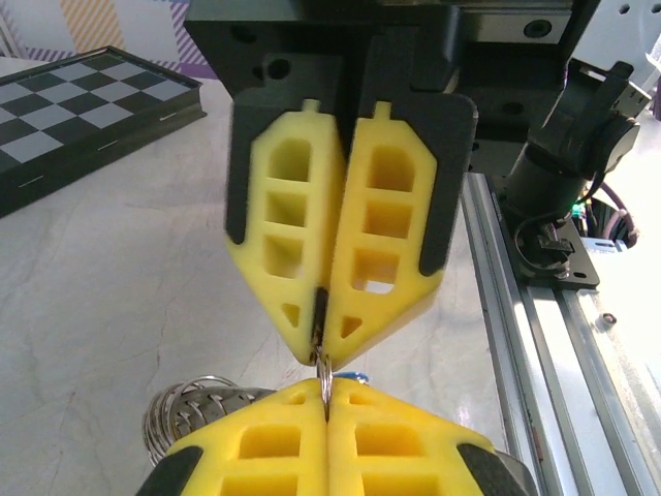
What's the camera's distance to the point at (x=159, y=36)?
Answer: approx. 64.0 centimeters
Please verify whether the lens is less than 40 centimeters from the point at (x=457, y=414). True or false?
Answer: true
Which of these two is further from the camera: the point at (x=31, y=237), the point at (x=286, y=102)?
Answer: the point at (x=31, y=237)
